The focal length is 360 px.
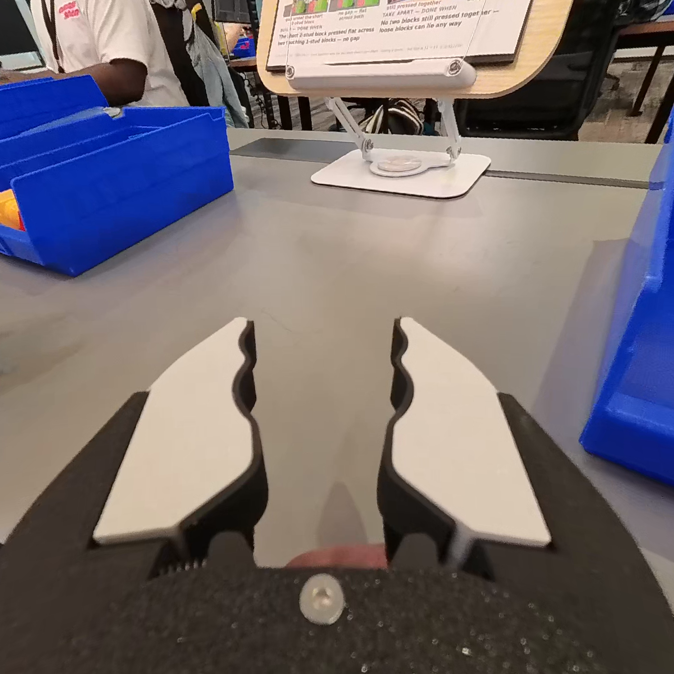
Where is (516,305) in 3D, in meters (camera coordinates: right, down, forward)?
(0.138, -0.025, 0.287)

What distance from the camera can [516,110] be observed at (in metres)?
1.598

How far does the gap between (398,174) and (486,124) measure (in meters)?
1.504

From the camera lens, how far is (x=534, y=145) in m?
0.577

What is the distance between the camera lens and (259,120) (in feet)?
12.446

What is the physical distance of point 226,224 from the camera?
0.452 metres

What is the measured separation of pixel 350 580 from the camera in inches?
1.98

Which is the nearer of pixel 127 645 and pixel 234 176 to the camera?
pixel 127 645

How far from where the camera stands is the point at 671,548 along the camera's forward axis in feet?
0.509

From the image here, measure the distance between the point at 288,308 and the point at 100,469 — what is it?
9.59 inches

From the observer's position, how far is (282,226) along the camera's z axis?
1.418 feet

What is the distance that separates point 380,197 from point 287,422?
1.166 ft

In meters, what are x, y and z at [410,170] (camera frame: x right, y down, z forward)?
(0.100, -0.231, 0.514)

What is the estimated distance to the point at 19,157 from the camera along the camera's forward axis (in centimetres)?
46.1

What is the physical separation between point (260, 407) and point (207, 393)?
14.4 centimetres

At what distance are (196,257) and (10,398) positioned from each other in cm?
20.8

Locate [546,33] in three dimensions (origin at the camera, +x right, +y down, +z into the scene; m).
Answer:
(0.179, -0.261, 0.326)

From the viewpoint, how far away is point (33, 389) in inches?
10.09

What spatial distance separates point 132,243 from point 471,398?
0.452 metres
